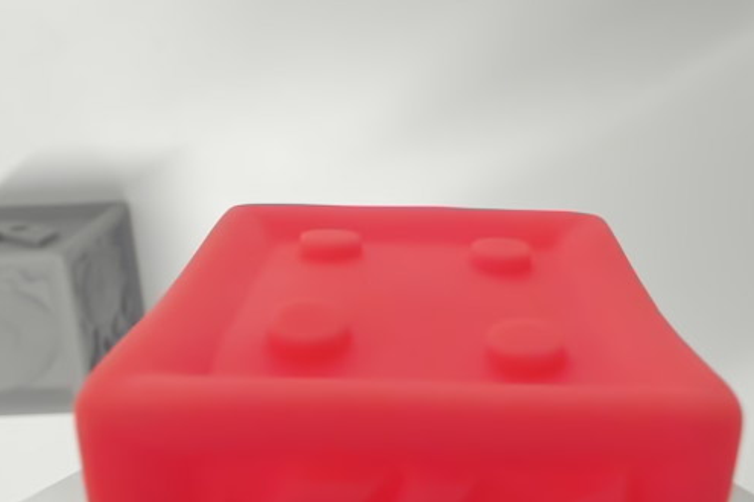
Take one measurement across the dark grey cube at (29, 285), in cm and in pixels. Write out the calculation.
Physical size ≈ 7.2 cm
Edges: (28, 208), (33, 412)
Apparent size = √((33 - 28)² + (412 - 208)²) = 204 px
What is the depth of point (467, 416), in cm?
6.6
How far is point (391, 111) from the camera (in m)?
0.268
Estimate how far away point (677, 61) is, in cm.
26.3
